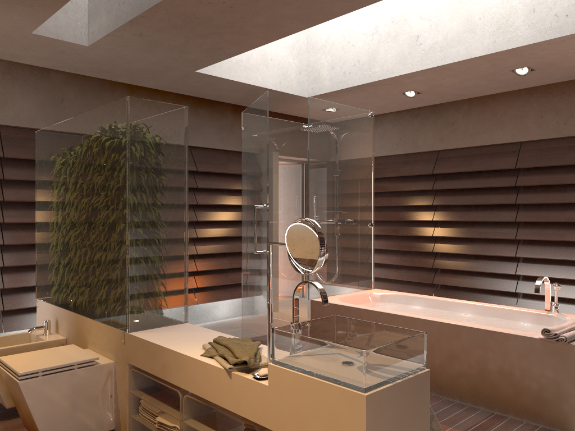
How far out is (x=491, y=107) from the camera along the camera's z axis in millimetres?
5573

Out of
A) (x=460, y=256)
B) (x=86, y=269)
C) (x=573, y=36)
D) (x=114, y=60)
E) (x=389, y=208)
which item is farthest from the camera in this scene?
(x=389, y=208)

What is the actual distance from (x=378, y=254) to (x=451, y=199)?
1.29 m

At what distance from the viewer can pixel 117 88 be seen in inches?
200

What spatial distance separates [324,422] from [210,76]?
373 cm

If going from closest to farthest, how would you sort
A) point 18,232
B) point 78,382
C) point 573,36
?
1. point 78,382
2. point 573,36
3. point 18,232

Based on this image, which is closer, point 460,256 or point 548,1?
point 548,1

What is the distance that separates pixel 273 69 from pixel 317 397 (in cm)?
412

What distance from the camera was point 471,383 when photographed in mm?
3142

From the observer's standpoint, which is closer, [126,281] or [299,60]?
[126,281]

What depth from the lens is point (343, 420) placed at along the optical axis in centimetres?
150

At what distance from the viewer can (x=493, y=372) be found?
9.98ft

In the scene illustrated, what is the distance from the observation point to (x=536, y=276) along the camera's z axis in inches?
203

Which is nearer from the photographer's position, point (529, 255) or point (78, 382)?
point (78, 382)

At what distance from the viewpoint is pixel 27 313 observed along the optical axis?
4.48 metres

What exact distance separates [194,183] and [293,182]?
1.18 meters

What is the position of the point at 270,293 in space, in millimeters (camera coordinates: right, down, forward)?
(-59, 280, 1779)

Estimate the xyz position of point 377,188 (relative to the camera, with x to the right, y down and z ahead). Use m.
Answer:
(1.20, -0.35, 6.62)

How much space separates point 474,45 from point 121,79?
3179mm

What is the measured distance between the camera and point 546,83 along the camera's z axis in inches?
193

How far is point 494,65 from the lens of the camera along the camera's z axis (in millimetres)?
4297

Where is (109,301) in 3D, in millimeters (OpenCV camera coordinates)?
(-958, 463, 2677)

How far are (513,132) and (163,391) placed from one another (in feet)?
15.0
